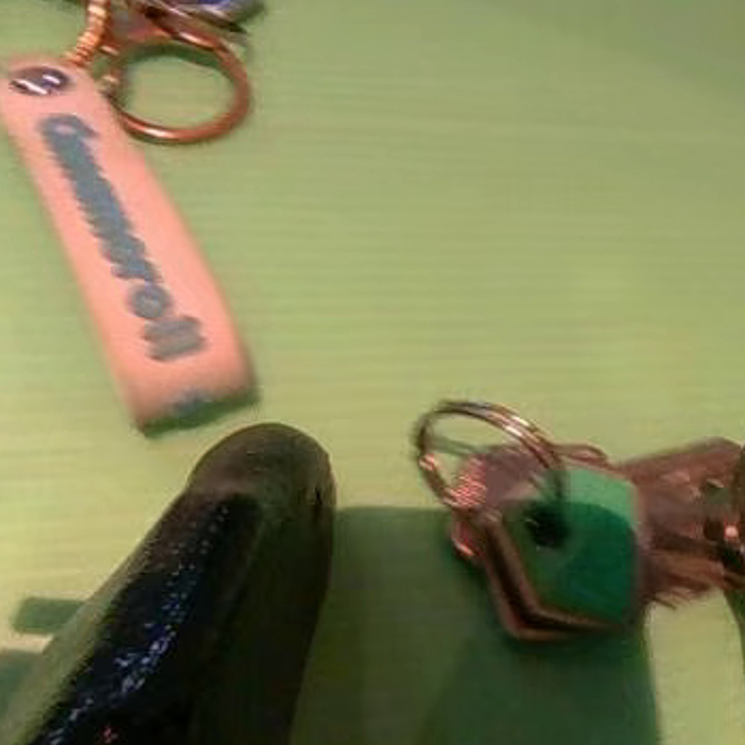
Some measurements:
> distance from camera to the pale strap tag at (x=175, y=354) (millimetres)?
~105 mm.
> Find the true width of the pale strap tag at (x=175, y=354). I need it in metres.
~0.015 m.
